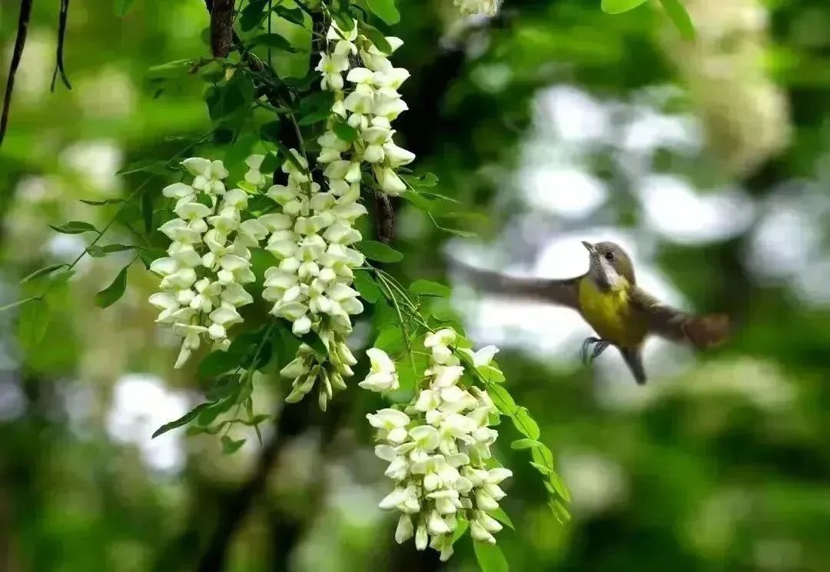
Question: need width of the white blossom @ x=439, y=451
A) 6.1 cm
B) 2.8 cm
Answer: A)

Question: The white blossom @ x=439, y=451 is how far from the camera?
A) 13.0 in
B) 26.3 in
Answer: B)

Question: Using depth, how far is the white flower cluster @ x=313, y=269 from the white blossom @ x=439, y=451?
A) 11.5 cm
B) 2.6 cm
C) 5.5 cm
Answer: A)

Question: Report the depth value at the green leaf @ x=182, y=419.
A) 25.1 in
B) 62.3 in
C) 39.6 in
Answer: A)

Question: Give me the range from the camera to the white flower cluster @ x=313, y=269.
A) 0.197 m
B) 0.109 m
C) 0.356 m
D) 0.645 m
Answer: D)

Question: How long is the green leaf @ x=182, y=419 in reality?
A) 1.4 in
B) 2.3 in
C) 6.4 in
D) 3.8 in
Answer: A)

